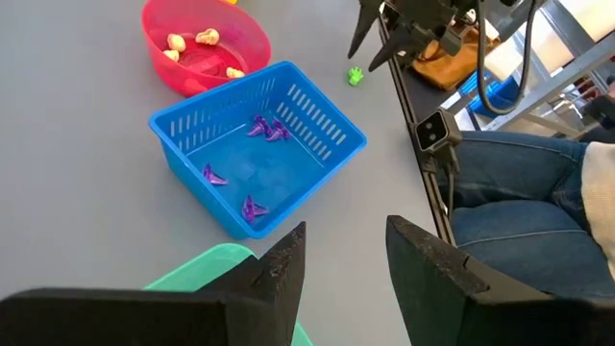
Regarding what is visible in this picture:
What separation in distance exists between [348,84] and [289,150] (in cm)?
17.0

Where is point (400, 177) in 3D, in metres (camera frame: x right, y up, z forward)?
(0.112, -0.002, 0.388)

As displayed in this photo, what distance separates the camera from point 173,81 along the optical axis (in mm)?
290

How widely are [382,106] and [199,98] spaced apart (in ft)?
0.947

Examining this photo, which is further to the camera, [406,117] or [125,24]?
[406,117]

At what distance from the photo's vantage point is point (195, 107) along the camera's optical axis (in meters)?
0.237

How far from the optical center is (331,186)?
0.332 metres

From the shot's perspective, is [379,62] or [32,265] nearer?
[32,265]

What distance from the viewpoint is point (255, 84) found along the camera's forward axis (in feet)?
0.928

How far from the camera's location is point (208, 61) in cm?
33.6

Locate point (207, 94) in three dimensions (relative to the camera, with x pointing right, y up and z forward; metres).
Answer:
(-0.080, 0.063, 0.240)

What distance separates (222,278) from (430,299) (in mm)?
47

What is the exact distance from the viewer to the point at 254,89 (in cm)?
28.8

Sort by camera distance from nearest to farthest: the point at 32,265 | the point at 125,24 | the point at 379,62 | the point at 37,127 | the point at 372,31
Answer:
the point at 32,265, the point at 37,127, the point at 125,24, the point at 379,62, the point at 372,31

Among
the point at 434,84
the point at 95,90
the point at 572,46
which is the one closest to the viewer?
the point at 95,90

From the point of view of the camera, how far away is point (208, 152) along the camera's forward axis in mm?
284

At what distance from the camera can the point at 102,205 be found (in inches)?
8.89

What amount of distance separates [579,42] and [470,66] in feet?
4.674

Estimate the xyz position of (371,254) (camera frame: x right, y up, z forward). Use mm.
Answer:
(61, -78, 312)

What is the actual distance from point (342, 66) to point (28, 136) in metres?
0.365

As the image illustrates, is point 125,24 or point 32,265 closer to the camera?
point 32,265

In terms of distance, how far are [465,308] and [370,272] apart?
25.5 centimetres

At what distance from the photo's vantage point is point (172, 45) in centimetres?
31.7
